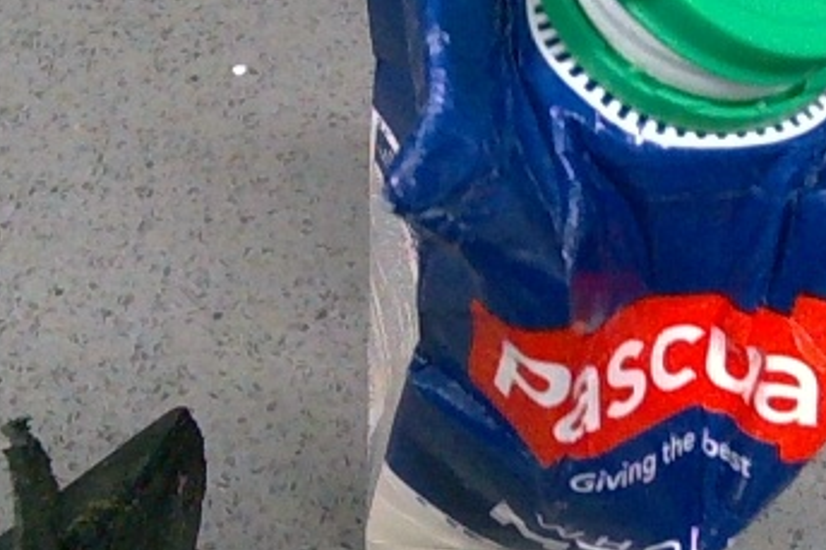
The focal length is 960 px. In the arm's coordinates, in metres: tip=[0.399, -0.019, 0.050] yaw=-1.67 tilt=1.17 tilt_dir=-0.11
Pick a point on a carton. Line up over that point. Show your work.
Carton: at (702, 214)
Spot straight below the gripper: (605, 448)
Gap right in the picture ≈ 0.005 m
Gap up in the picture ≈ 0.011 m
Picture right, in the arm's axes = (cos(yaw), sin(yaw)) = (cos(-1.67), sin(-1.67)) = (-0.099, -0.995)
Picture up, in the arm's axes = (-sin(yaw), cos(yaw)) = (0.995, -0.099)
Move = gap right * picture right + gap up * picture up = 0.005 * (-0.099, -0.995) + 0.011 * (0.995, -0.099) = (0.010, -0.006) m
Goal = tip + move = (0.399, -0.019) + (0.010, -0.006) = (0.409, -0.025) m
Distance to move = sqrt(0.010^2 + (-0.006)^2) = 0.012 m
Already lined up (within 0.02 m)? 0.012 < 0.02, so yes
